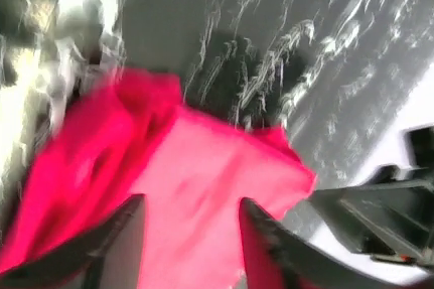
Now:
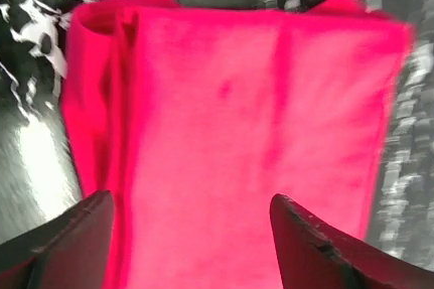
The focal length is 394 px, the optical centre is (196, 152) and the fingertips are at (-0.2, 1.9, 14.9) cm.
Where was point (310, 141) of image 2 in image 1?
[215, 242]
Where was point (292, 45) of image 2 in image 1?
[242, 164]
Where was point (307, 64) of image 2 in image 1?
[244, 182]
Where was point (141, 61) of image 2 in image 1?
[150, 150]
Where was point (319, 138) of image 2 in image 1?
[221, 242]
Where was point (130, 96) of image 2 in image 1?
[122, 176]
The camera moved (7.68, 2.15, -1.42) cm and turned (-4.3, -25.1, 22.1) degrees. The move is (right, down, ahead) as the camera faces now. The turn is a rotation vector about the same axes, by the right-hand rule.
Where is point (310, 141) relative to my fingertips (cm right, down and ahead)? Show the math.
Match in image 1: (215, 242)
Lens distortion: small
With the camera's turn undone = (215, 242) rotated by (4.3, 25.1, -22.1) degrees = (431, 171)
Shift in x = 431 - 310 = 121 px
Pixels from centre = 431 - 196 = 235 px
Depth = (focal length * move right - pixels from centre * move ahead) / shift = (394 * 7.68 - 235 * (-1.42)) / 121 = (3025.92 - (-333.7)) / 121 = 3359.62 / 121 = 27.8 cm
Right of the camera = (x - centre x) * depth / focal length = (310 - 196) * 27.8 / 394 = 8.0 cm
Down from the camera = (y - centre y) * depth / focal length = (141 - 152) * 27.8 / 394 = -0.8 cm
From the fingertips = (right, down, depth) - fingertips = (8.0, -0.8, 27.8) - (-0.2, 1.9, 14.9) = (8.2, -2.7, 12.9) cm
Between the fingers? no
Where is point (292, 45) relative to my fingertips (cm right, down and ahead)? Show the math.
Match in image 1: (242, 164)
Lens distortion: small
With the camera's turn undone = (242, 164) rotated by (4.3, 25.1, -22.1) degrees = (430, 76)
Shift in x = 430 - 292 = 138 px
Pixels from centre = 430 - 196 = 234 px
Depth = (focal length * move right - pixels from centre * move ahead) / shift = (394 * 7.68 - 234 * (-1.42)) / 138 = (3025.92 - (-332.28)) / 138 = 3358.2 / 138 = 24.3 cm
Right of the camera = (x - centre x) * depth / focal length = (292 - 196) * 24.3 / 394 = 5.9 cm
Down from the camera = (y - centre y) * depth / focal length = (45 - 152) * 24.3 / 394 = -6.6 cm
From the fingertips = (right, down, depth) - fingertips = (5.9, -6.6, 24.3) - (-0.2, 1.9, 14.9) = (6.1, -8.5, 9.4) cm
Between the fingers? no
